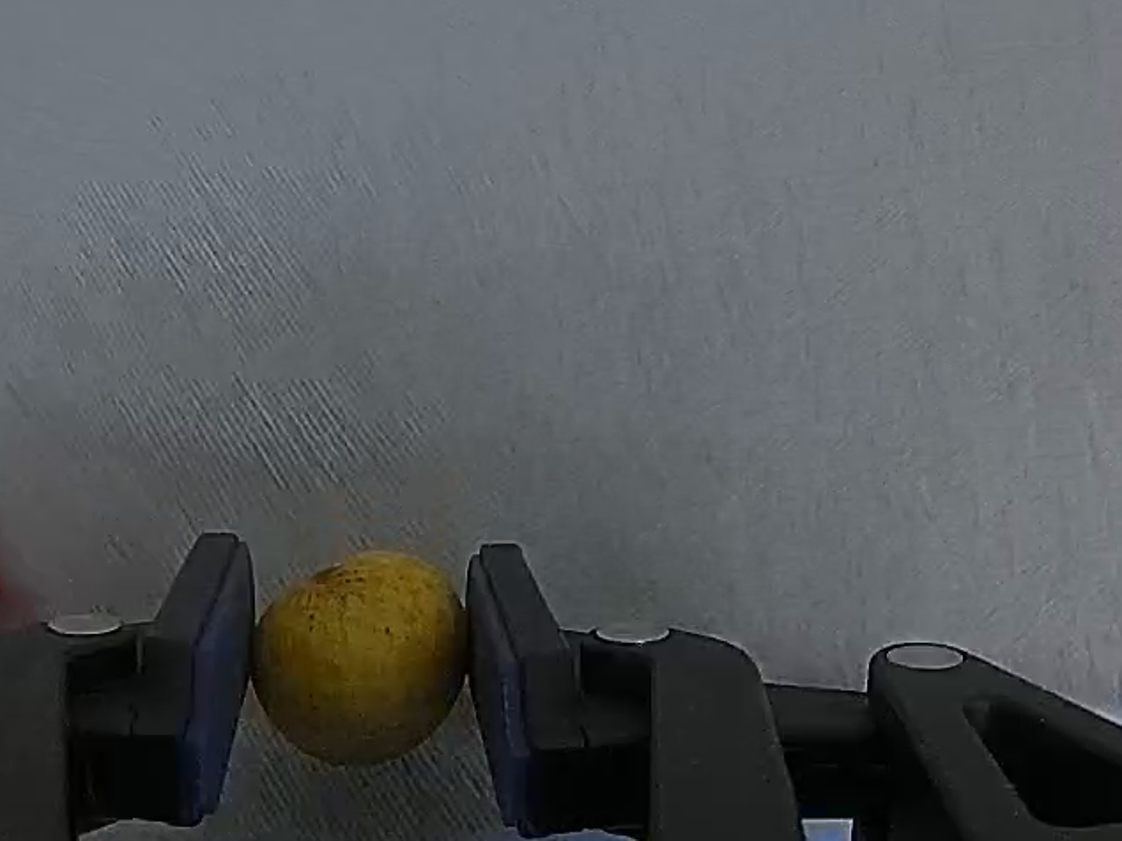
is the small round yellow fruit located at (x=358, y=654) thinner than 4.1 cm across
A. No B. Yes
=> B
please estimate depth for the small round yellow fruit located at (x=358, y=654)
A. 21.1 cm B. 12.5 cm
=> B
